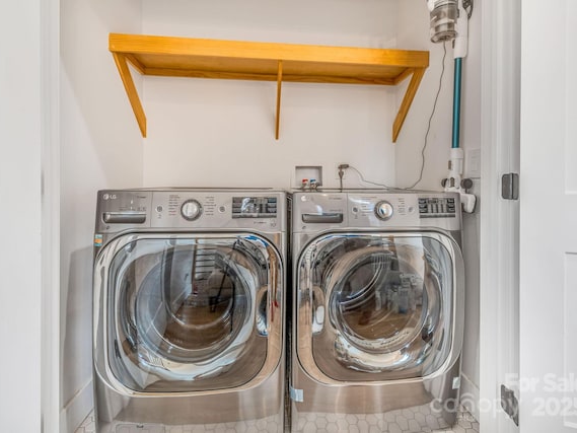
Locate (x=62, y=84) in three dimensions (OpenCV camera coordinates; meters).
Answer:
(-0.85, -0.49, 1.10)

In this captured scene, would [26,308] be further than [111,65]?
No

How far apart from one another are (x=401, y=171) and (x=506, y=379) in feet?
4.10

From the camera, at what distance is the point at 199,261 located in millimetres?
1115

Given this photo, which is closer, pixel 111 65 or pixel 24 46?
pixel 24 46

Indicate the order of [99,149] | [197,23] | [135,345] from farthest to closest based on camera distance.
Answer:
[197,23], [99,149], [135,345]

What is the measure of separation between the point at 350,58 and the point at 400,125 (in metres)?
0.59

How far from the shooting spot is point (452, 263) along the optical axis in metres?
1.17

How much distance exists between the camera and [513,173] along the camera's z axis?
1.04 m

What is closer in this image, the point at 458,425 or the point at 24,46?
the point at 24,46

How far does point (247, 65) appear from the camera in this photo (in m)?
1.75

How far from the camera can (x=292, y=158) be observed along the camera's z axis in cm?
199

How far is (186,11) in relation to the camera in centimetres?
189

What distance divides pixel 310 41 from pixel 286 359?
1900mm

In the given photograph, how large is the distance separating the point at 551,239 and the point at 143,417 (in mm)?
1520

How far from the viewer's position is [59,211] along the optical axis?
962 mm

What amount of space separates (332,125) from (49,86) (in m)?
1.52

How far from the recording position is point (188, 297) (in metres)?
1.15

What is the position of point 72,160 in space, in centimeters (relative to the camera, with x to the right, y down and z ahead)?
(-86, -22, 116)

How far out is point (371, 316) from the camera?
123cm

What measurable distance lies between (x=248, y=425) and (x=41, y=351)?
2.46ft

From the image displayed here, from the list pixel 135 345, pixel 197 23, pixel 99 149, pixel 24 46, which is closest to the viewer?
pixel 24 46

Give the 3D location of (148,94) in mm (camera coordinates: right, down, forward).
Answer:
(-896, -777, 1888)
